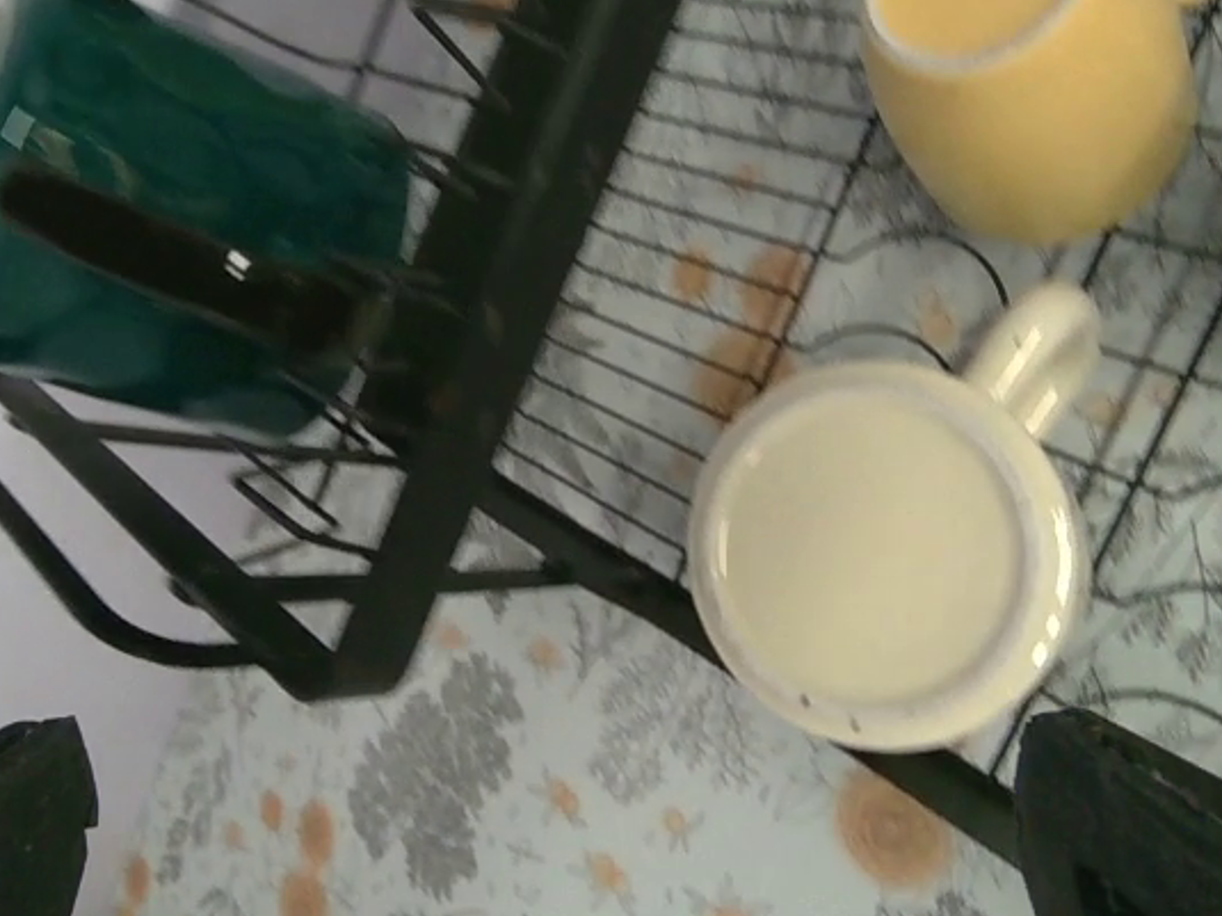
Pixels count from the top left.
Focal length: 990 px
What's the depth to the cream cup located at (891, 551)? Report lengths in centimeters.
25.4
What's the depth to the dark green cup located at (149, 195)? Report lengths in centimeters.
18.9
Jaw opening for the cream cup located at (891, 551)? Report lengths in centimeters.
10.0
